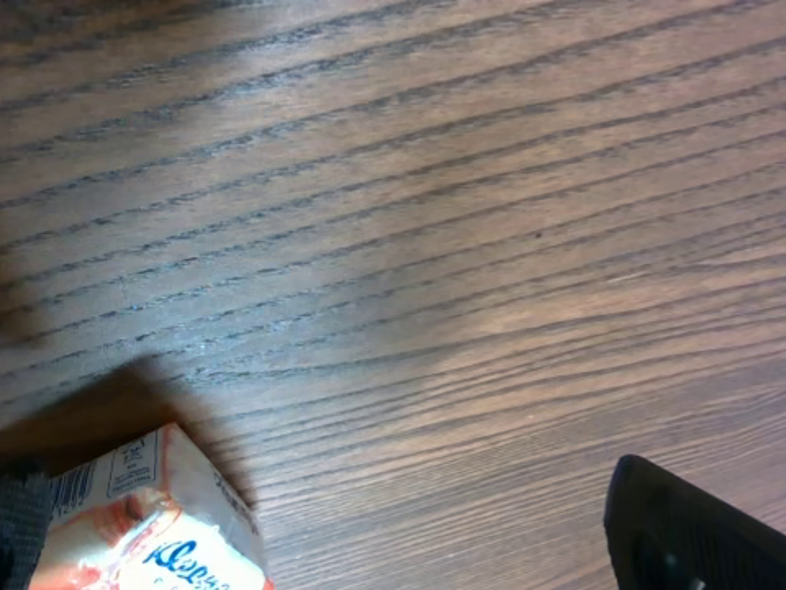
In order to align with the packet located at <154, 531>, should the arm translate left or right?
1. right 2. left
2. left
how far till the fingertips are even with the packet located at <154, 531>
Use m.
0.006m
